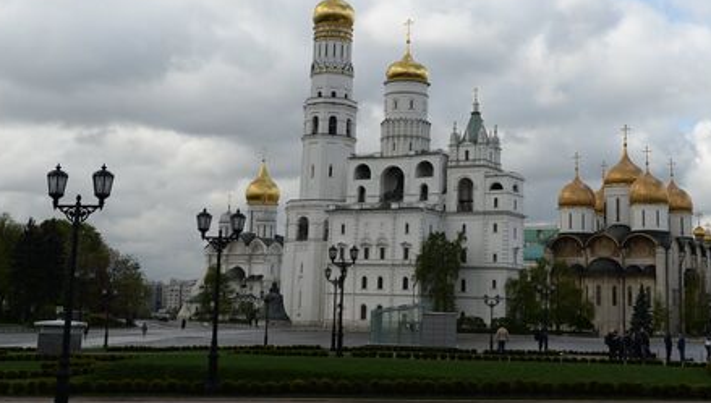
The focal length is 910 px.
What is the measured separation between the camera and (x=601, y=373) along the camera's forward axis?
87.8 feet

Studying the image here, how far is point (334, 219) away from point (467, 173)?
40.0ft

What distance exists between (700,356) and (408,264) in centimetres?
3308

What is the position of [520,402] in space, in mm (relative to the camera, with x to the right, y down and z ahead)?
(3775, 4584, 20743)

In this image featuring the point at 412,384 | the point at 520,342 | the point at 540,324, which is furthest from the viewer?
the point at 540,324

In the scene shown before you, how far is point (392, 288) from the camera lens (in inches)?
3012

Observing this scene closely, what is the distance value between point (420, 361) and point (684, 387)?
1038 cm

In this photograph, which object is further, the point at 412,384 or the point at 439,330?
the point at 439,330

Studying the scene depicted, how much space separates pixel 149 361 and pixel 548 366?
501 inches

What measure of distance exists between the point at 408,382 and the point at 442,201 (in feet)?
189

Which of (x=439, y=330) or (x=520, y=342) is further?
(x=520, y=342)

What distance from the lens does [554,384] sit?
72.6 ft

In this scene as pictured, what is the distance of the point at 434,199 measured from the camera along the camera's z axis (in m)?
78.4

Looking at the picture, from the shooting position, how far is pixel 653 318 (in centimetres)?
7383

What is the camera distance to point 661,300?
77.4 meters

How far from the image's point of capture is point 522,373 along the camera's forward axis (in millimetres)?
25967

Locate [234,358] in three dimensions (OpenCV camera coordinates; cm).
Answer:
(-397, 514, 2989)

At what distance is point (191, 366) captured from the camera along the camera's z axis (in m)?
25.0

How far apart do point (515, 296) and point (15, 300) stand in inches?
1674

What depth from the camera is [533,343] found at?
5825cm

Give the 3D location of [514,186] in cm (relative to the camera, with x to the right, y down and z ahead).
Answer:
(1362, -124, 7740)

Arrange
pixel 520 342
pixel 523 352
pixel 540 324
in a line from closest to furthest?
1. pixel 523 352
2. pixel 520 342
3. pixel 540 324

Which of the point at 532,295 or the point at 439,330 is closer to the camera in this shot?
the point at 439,330
